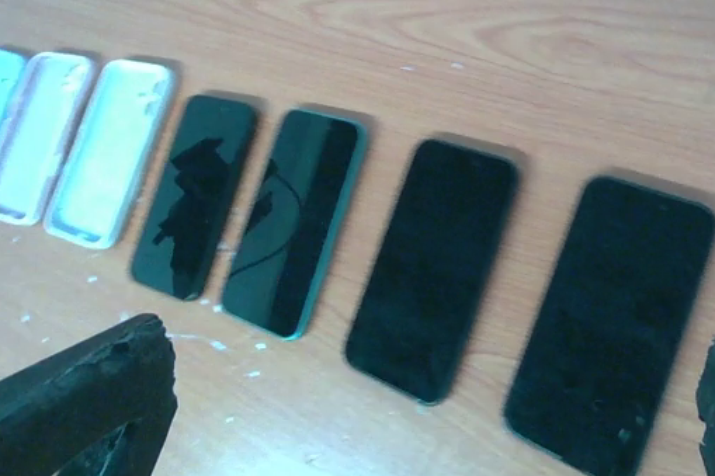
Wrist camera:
Question: Can u tell how long the dark phone at (204, 166) is
(in metres) Return JSON.
Answer: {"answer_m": 0.145}

Question: Please report the distance between the lens and the case at (101, 177). (in metres) Return JSON.
Answer: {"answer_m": 0.444}

Question: What's the 3D distance the case at (101, 177) to the dark phone at (204, 166)? (in metres) Return JSON.
Answer: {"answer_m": 0.108}

